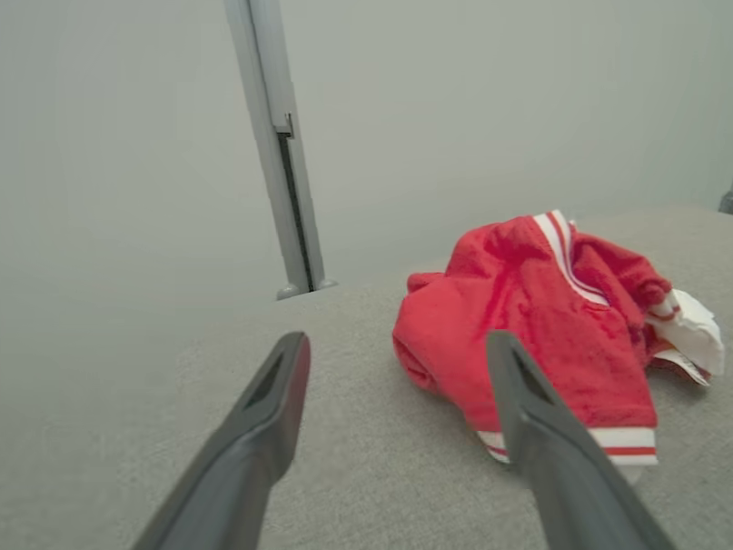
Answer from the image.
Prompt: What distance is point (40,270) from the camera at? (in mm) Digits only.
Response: 623

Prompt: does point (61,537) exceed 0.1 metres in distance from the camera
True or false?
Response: true

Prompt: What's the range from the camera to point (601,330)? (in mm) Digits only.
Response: 201

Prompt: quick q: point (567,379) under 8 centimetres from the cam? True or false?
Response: false

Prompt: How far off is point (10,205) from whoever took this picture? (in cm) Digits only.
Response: 58.8

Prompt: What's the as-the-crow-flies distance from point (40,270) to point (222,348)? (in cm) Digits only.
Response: 43.2

